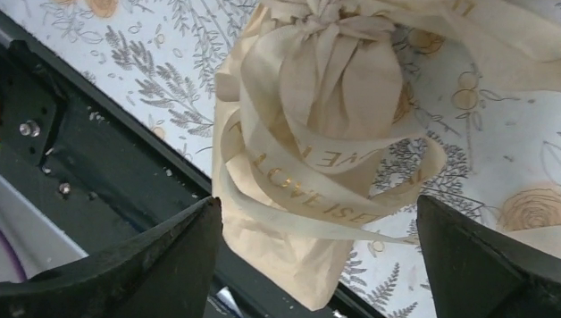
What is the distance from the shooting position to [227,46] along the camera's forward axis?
0.824 ft

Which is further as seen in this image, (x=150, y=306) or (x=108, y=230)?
(x=108, y=230)

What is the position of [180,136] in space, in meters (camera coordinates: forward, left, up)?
(0.284, 0.070, 0.016)

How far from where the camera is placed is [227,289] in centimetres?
29.5

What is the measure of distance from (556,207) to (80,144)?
1.105 feet

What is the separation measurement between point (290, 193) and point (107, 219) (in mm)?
226

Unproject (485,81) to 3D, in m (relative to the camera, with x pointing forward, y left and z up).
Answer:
(0.191, -0.107, 0.040)

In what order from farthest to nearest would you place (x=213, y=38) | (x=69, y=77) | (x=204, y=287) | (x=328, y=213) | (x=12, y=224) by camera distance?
(x=12, y=224) > (x=69, y=77) > (x=213, y=38) > (x=328, y=213) > (x=204, y=287)

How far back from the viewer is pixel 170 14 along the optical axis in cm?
26.4

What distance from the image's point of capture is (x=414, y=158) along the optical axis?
0.216 meters

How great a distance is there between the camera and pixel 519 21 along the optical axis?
15.3 cm

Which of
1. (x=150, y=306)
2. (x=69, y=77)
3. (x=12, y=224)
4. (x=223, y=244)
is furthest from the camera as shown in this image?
(x=12, y=224)

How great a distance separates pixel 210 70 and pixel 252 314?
0.178 metres

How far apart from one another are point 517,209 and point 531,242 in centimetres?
2.0

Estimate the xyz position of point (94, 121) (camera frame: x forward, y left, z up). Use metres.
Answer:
(0.315, 0.143, 0.030)

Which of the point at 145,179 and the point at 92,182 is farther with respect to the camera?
the point at 92,182

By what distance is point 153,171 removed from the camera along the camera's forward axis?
0.301m

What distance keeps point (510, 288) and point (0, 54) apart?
388mm

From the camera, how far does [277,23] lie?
14.8 centimetres

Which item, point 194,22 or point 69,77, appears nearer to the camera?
point 194,22

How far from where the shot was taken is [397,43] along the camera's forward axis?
0.205 meters

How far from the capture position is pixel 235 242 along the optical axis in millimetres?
212

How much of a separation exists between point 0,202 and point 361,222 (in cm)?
37.3
